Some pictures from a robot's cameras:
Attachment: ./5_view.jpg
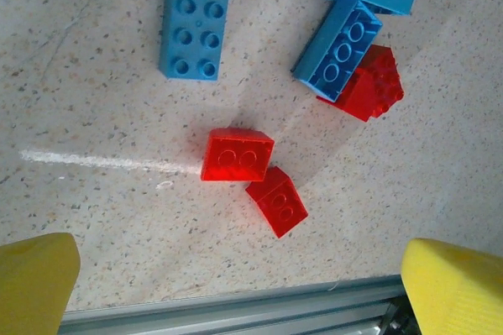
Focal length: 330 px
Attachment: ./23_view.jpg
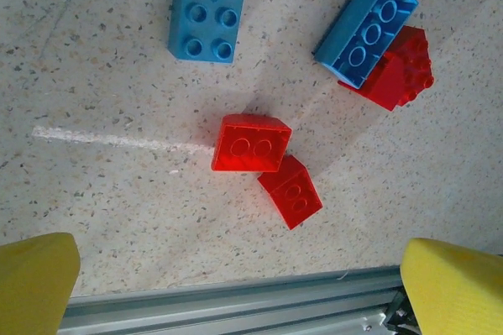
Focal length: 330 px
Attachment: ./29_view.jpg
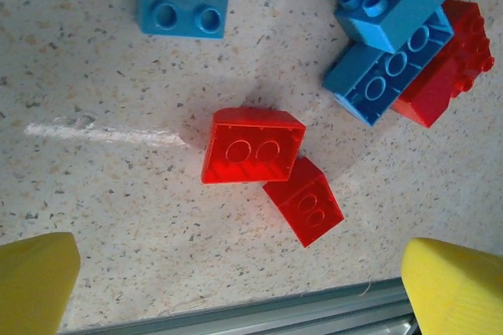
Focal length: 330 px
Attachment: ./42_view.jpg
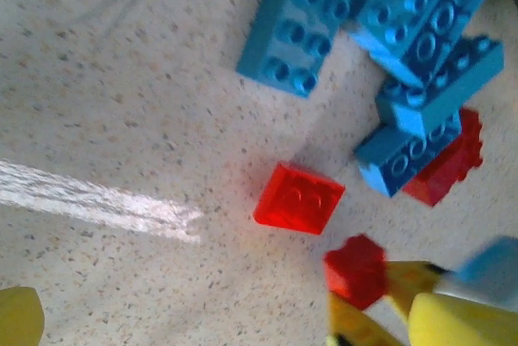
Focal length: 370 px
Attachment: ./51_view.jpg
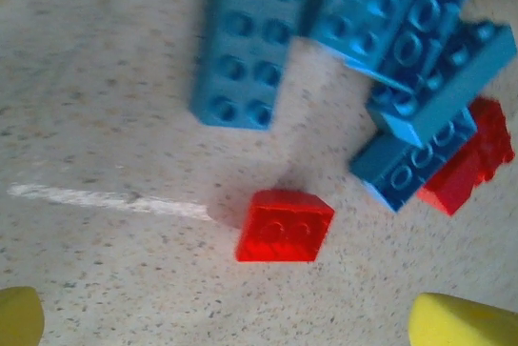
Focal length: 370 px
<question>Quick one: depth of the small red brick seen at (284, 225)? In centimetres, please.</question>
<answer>The small red brick seen at (284, 225) appears at a camera distance of 18.3 cm.</answer>
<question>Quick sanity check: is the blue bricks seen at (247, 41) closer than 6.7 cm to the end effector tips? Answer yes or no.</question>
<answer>no</answer>
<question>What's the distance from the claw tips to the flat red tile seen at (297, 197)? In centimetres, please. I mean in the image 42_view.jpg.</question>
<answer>From the end effector fingertips to the flat red tile seen at (297, 197) it is 11.1 cm.</answer>
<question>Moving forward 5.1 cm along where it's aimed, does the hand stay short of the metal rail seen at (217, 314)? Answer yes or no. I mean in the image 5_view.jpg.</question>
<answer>yes</answer>
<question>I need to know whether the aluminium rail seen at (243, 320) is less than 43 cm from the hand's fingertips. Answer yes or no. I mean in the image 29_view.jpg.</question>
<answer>yes</answer>
